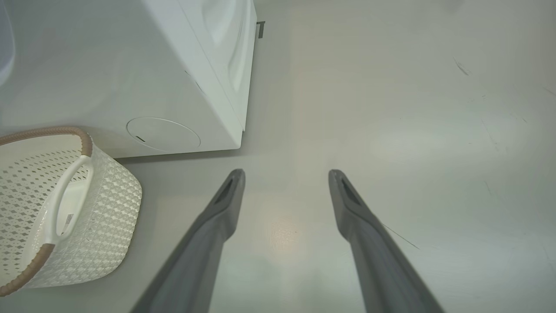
> What's farther from the viewpoint: the spot at x=268, y=124 or the basket located at x=108, y=204?
the spot at x=268, y=124
> From the camera's point of view, how much farther is the spot at x=264, y=12 than the spot at x=445, y=244?
348 millimeters
> What distance is there between the spot at x=268, y=124 and the basket located at x=108, y=204?
315 millimeters
> Distance from camera to the spot at x=160, y=87: does it exceed 100 millimeters? (Y/N)
Y
> How far is the spot at x=445, y=244 to the spot at x=310, y=33?
575 millimeters
